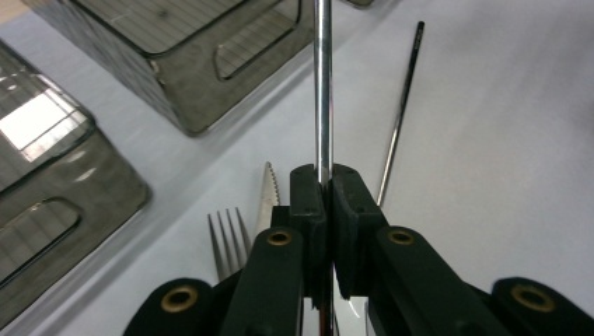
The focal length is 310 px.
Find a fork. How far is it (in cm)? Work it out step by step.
Pixel: (231, 255)
Opposite edges: (213, 247), (249, 239)
Size in the image = sqrt((249 - 213)^2 + (247 - 239)^2) = 37 px
Physical size: about 2.2 cm
Distance from the camera = focal length * physical size / size in the image = 310 * 2.2 / 37 = 18.4 cm
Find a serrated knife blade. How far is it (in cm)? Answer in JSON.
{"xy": [266, 198], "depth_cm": 18.8}
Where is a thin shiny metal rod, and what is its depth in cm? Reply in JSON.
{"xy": [422, 24], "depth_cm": 28.4}
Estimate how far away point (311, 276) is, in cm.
8.0
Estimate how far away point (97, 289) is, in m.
0.17
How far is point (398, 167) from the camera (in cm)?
21.6
